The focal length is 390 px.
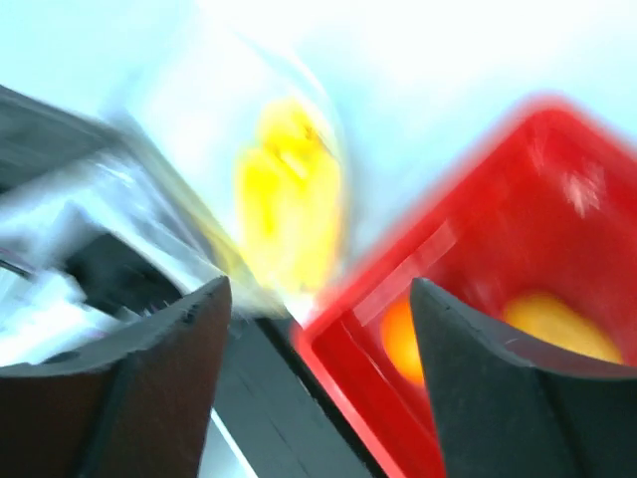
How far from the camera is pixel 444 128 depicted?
1.368 feet

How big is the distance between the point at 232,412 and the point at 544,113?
1.498 ft

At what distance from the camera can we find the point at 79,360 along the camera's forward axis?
0.07 m

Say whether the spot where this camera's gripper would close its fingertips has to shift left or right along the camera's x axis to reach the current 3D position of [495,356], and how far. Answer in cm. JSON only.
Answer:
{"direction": "right", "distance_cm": 3.7}

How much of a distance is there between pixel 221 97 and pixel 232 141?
0.232 ft

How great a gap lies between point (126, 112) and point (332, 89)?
358mm

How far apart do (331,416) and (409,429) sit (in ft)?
0.29

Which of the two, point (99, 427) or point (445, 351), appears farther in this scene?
point (445, 351)

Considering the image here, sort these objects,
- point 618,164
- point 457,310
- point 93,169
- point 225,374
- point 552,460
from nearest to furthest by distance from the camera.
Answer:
1. point 552,460
2. point 457,310
3. point 93,169
4. point 618,164
5. point 225,374

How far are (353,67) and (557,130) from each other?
9.53 inches

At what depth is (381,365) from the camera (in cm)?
39.4

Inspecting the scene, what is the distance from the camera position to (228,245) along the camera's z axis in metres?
0.51

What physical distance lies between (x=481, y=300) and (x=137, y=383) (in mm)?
346

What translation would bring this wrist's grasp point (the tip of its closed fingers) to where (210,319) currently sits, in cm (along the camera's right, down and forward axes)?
(-3.4, 1.0, -2.2)

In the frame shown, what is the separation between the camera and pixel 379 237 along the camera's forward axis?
1.395ft

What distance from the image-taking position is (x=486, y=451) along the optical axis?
0.08 metres

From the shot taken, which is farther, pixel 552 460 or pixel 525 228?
pixel 525 228

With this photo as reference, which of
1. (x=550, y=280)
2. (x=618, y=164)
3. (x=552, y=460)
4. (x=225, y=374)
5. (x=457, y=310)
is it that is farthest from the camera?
(x=225, y=374)

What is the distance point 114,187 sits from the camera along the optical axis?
249mm

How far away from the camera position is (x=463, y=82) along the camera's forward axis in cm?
41.5

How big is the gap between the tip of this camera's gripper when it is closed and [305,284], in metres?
0.30

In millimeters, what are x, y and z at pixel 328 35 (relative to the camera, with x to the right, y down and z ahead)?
(12, -251, 485)

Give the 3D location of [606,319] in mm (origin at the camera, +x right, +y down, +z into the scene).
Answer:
(243, 69, 327)

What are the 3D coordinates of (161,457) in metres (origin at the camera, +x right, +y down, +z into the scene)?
(-0.037, 0.051, 0.090)

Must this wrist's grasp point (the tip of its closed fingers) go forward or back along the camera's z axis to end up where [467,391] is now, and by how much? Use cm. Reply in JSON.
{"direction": "back", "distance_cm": 5.5}

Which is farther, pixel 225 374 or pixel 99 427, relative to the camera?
pixel 225 374

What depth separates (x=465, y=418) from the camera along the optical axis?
95 mm
